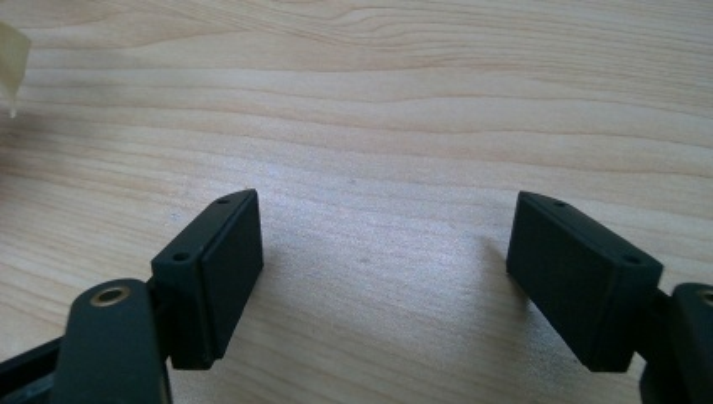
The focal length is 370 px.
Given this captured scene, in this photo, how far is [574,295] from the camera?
2.71 inches

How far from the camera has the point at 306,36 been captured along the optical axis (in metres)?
0.149

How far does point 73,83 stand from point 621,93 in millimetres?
205

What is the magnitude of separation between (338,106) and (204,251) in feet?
0.272

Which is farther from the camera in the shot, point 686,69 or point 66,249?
point 686,69

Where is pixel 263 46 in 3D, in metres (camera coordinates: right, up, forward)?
(-0.037, 0.062, 0.146)

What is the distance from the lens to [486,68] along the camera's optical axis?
140 millimetres

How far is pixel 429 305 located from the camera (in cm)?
9.7

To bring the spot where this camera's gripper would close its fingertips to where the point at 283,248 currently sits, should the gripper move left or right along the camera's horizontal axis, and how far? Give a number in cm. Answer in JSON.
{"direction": "left", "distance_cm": 3.0}

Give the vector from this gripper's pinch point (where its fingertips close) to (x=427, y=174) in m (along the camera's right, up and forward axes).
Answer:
(0.014, 0.015, 0.005)

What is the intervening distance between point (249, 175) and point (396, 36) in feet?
0.276

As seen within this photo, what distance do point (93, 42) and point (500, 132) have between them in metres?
0.163

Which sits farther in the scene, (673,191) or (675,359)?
(673,191)

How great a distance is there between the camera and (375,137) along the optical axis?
0.408ft

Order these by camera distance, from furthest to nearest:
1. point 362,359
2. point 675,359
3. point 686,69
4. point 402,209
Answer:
point 686,69 > point 402,209 > point 362,359 > point 675,359

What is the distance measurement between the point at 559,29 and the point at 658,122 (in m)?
0.054

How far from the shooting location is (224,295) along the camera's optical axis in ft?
0.223

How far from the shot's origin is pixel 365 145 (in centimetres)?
12.2

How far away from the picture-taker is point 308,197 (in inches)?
4.45

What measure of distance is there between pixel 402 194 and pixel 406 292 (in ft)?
0.100

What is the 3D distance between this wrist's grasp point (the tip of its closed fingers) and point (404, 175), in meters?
0.017

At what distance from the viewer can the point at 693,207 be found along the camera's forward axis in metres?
0.112

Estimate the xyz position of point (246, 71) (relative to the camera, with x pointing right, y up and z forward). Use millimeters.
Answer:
(-42, 50, 139)

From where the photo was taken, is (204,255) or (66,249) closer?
(204,255)

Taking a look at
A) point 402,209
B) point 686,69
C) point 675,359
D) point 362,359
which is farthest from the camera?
point 686,69

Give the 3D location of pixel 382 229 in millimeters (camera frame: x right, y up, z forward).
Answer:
(8, -8, 108)

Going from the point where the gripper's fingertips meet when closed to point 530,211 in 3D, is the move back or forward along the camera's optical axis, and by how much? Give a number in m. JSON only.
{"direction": "back", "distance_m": 0.030}
